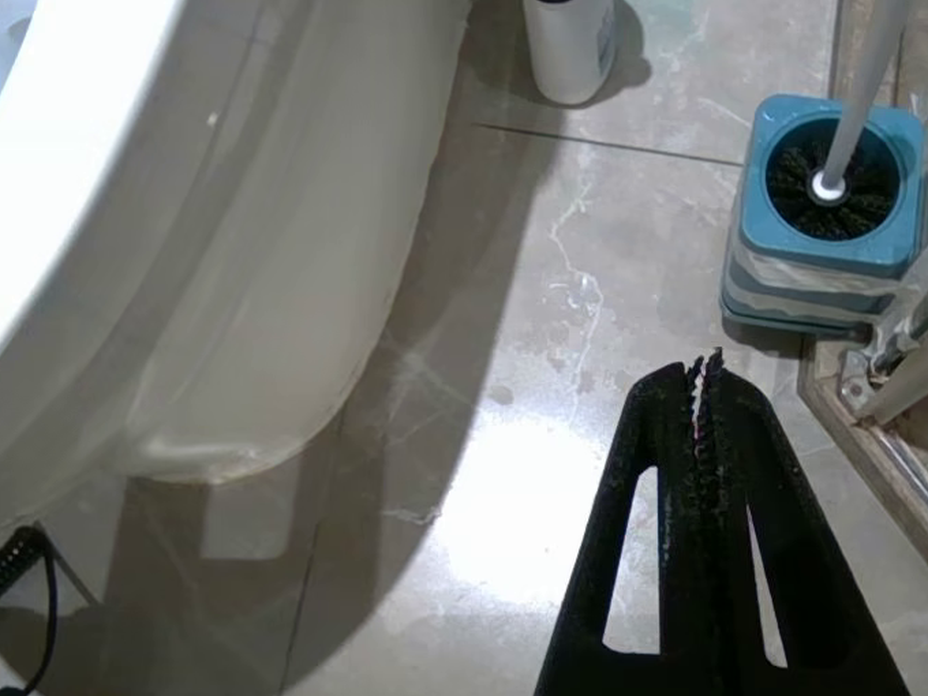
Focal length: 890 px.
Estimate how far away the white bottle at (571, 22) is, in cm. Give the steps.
Physical span ≈ 6.2 cm
Edge pixels: (527, 27), (613, 18)
Span in pixels = √((613 - 527)² + (27 - 18)²) = 86 px
Distance from the camera = focal length × physical span / span in pixels = 890 × 6.2 / 86 = 64.2 cm
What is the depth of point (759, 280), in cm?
55.8
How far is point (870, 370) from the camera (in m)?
0.61
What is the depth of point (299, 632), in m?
0.62
